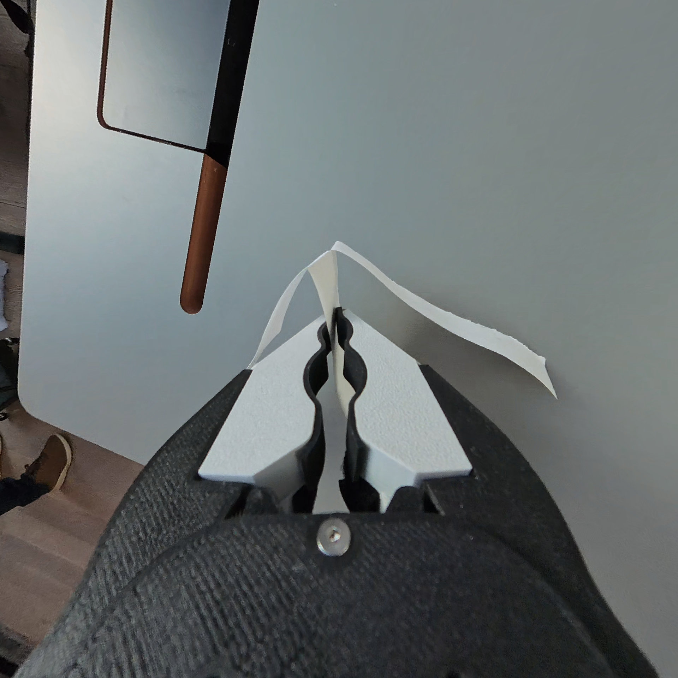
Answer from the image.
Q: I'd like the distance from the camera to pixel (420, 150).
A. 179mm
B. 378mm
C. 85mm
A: A
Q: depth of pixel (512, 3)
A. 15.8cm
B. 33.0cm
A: A
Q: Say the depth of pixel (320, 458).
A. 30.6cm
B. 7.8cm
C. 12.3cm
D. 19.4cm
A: B
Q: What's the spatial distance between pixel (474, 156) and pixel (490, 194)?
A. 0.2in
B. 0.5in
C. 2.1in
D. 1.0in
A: D
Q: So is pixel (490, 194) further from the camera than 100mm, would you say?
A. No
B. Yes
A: B
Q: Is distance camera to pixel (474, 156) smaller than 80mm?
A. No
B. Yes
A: A
